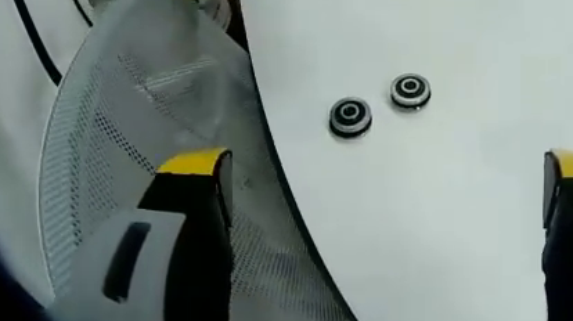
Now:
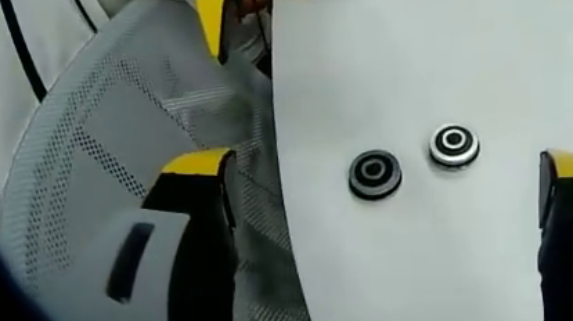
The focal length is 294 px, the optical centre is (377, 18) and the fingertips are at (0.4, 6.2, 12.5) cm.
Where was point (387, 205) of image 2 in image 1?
[362, 140]
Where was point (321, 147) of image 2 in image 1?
[302, 95]
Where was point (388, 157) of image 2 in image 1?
[360, 102]
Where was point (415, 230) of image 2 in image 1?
[387, 157]
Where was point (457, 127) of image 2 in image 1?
[412, 77]
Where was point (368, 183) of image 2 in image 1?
[346, 122]
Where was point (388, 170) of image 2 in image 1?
[361, 112]
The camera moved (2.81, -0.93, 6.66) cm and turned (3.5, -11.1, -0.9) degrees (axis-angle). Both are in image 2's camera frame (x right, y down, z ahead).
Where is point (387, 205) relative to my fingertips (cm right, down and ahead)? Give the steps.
Same point in image 1: (362, 140)
Lens distortion: too large to triangulate
Depth: about 20.0 cm
Right of the camera: about 0.8 cm
Down from the camera: about 14.8 cm
From the fingertips = (right, down, depth) - fingertips = (0.8, 14.8, 20.0) - (0.4, 6.2, 12.5) = (0.4, 8.6, 7.5) cm
Would the fingertips close on that exact spot? no
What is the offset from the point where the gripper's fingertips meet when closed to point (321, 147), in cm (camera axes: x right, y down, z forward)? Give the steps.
Same point in image 1: (302, 95)
Lens distortion: large, but it mostly cancels out here
Corrected for the turn = (302, 95) rotated by (-3.5, 11.1, 0.9) degrees = (358, 111)
Shift in x = 358 - 321 = 37 px
Pixels from centre = 358 - 377 = -19 px
Depth = (focal length * move right - pixels from centre * move ahead) / shift = (294 * 2.81 - (-19) * 6.66) / 37 = (826.14 - (-126.54)) / 37 = 952.68 / 37 = 25.7 cm
Right of the camera: about -5.4 cm
Down from the camera: about 12.3 cm
From the fingertips = (right, down, depth) - fingertips = (-5.4, 12.3, 25.7) - (0.4, 6.2, 12.5) = (-5.8, 6.1, 13.2) cm
Would the fingertips close on that exact spot? no
